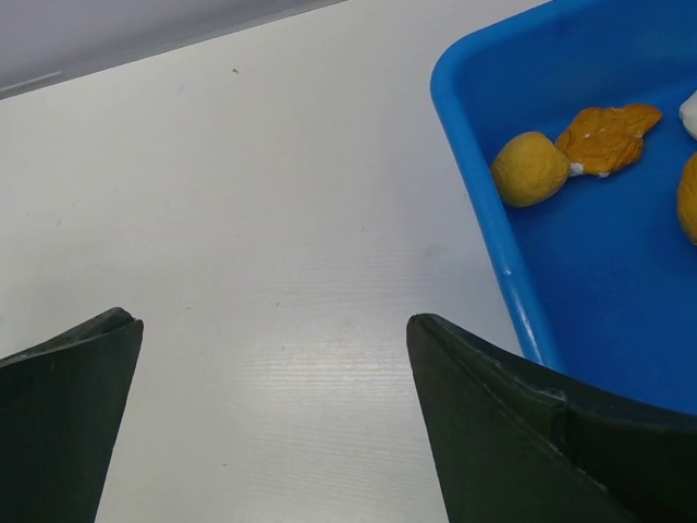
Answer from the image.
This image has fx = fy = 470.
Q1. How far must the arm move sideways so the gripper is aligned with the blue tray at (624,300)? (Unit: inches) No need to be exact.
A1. Right 11 inches

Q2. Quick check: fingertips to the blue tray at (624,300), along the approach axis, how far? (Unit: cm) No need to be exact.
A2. 13 centimetres

